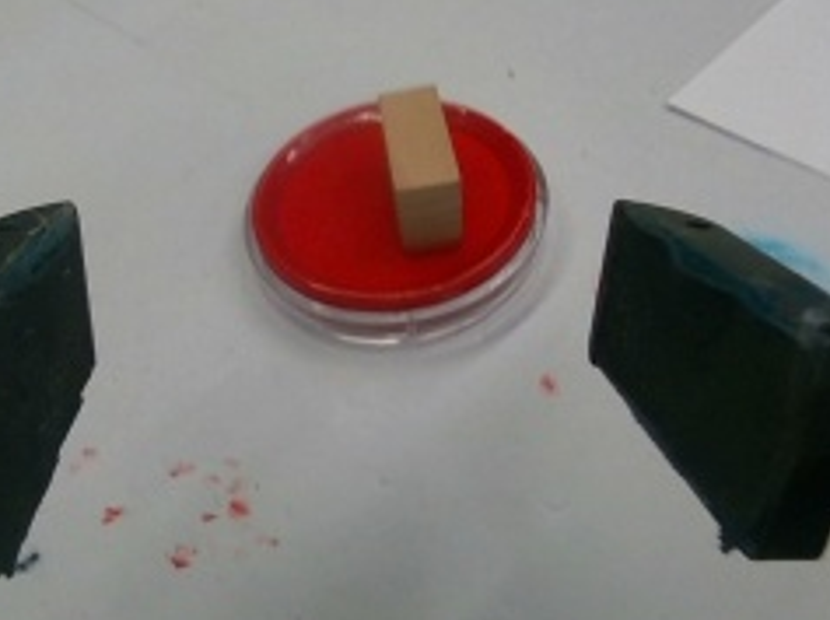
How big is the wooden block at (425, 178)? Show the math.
Real size ~ 4.0 cm
Opposite edges: (411, 88), (436, 247)
Apparent size = sqrt((436 - 411)**2 + (247 - 88)**2) = 161 px
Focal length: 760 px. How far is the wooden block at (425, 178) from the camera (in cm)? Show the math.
Distance = focal length * real size / apparent size = 760 * 4.0 / 161 = 18.9 cm
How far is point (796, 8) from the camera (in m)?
0.238
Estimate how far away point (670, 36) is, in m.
0.242
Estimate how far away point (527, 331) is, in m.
0.186
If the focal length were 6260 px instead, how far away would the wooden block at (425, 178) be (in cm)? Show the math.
Distance = focal length * real size / apparent size = 6260 * 4.0 / 161 = 155.5 cm
